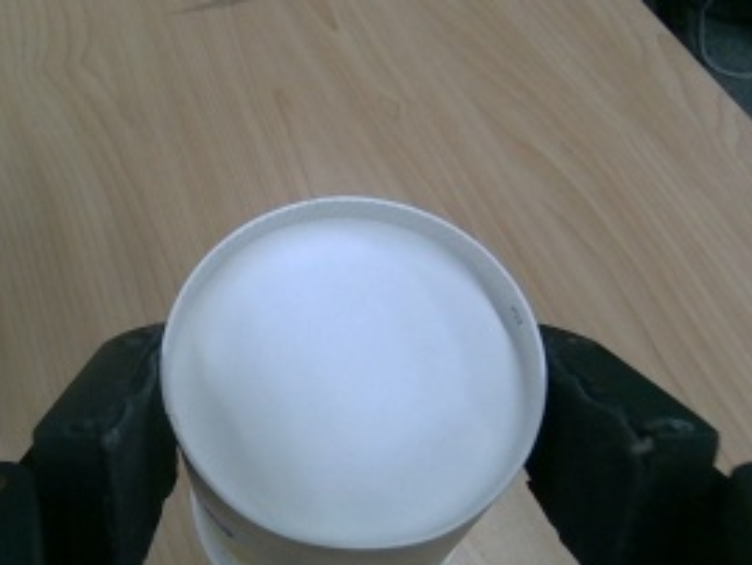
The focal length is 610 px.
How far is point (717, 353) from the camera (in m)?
0.292
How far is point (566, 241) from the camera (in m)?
0.320
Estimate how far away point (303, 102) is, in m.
0.364
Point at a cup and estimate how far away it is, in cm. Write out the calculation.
Location: (356, 381)
Endpoints: (183, 290), (479, 510)
Apparent size = sqrt((479 - 183)**2 + (510 - 290)**2) = 369 px
Real size ~ 5.1 cm
Depth = focal length * real size / apparent size = 610 * 5.1 / 369 = 8.4 cm
